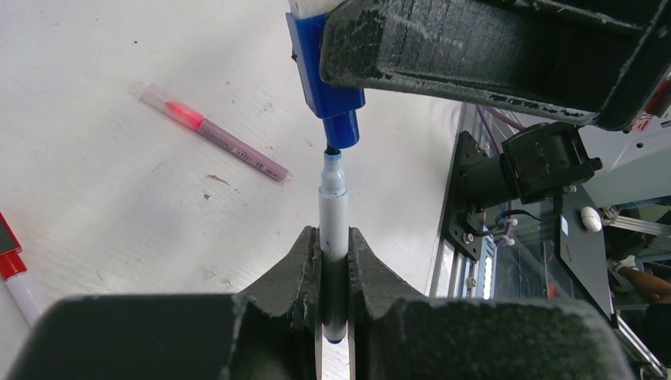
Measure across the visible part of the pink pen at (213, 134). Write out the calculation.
Physical size ≈ 12.1 cm
Opposite edges: (145, 91), (287, 182)
Size in pixels = √((287 − 145)² + (182 − 91)²) = 169 px
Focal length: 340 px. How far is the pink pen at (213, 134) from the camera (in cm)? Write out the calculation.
Distance = focal length × physical size / size in pixels = 340 × 12.1 / 169 = 24.3 cm
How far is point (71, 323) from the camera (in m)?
0.033
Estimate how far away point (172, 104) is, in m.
0.240
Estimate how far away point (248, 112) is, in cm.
28.6
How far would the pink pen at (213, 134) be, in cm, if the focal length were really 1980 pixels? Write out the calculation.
Distance = focal length × physical size / size in pixels = 1980 × 12.1 / 169 = 141.8 cm
